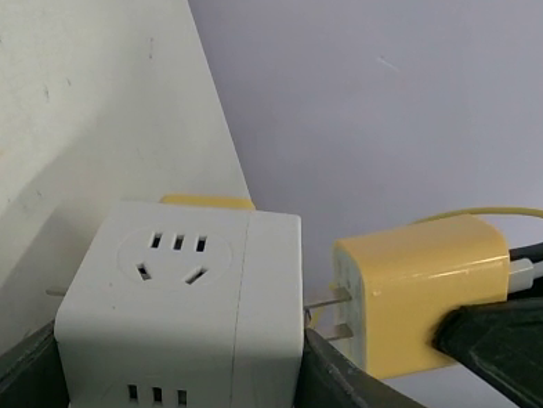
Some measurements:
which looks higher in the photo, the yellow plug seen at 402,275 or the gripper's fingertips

the yellow plug seen at 402,275

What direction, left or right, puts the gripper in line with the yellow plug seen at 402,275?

right

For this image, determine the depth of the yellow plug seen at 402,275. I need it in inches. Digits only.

5.8

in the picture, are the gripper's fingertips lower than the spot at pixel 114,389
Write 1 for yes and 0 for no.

0

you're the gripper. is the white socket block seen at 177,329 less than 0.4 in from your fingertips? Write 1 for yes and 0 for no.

0

